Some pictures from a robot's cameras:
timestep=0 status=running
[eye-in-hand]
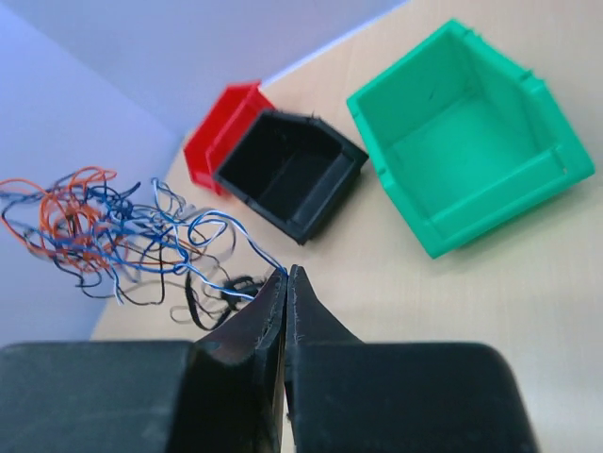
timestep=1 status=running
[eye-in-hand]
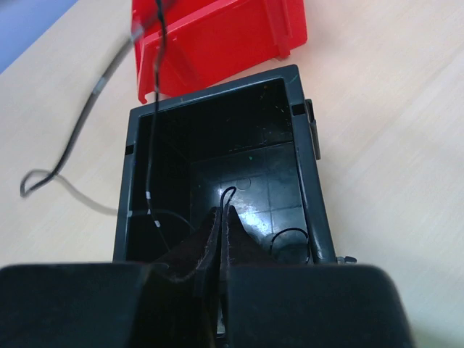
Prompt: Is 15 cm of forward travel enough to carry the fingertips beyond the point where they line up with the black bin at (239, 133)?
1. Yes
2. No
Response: 1

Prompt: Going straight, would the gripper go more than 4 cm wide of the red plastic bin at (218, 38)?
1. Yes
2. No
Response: 2

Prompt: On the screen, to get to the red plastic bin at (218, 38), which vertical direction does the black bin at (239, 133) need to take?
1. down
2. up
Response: 2

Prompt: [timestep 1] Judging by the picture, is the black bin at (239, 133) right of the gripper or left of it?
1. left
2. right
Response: 2

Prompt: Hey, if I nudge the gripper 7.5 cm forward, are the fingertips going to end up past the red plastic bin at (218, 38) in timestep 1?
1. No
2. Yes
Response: 1

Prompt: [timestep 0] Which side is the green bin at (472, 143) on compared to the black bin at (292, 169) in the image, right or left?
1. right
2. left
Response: 1

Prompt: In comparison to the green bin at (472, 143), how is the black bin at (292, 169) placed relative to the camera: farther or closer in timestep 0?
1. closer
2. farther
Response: 2

